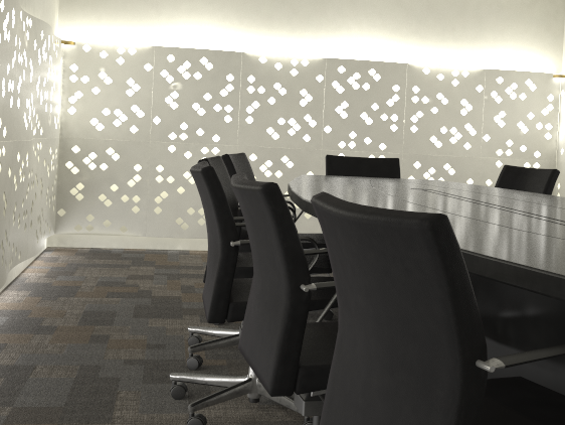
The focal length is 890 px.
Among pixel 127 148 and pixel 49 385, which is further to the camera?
pixel 127 148

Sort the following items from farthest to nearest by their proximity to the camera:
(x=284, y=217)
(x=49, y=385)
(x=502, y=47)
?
(x=502, y=47) → (x=49, y=385) → (x=284, y=217)

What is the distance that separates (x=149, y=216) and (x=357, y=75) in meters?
1.79

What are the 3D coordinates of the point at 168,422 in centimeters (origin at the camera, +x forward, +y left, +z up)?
(268, 33, -61)

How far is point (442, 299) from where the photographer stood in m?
1.28

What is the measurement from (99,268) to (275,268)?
368 centimetres

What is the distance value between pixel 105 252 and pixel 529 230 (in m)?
4.40

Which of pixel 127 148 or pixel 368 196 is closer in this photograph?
pixel 368 196

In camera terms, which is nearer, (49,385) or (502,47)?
(49,385)

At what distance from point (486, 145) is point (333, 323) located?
4458 millimetres

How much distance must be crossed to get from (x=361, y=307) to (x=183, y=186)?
4.80 metres

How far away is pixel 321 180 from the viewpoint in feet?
13.1

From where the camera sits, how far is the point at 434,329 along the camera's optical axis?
51.9 inches

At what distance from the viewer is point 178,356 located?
136 inches

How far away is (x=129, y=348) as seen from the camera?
3.53m

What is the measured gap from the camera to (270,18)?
633 centimetres

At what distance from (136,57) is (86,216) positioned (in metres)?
1.12

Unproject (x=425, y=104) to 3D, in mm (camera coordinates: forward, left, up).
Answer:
(6381, -1039, 783)

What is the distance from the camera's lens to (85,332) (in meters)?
3.77

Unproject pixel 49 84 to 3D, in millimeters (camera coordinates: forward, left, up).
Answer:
(5468, 1403, 778)

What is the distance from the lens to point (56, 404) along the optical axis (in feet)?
9.26

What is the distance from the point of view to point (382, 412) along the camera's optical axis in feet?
4.74

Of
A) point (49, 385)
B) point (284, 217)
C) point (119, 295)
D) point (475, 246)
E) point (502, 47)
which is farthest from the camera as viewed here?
point (502, 47)
